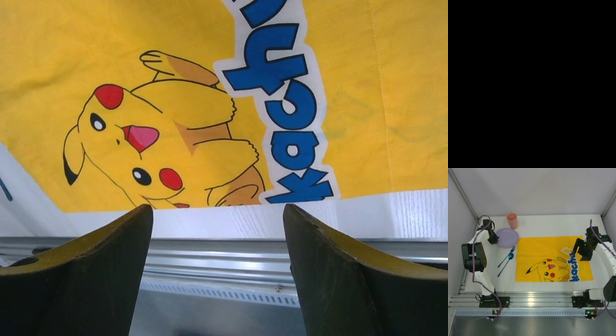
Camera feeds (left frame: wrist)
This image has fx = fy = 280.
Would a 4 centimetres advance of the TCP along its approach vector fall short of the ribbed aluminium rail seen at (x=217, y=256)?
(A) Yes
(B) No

(A)

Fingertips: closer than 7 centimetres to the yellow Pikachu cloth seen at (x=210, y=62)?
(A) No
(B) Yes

(A)

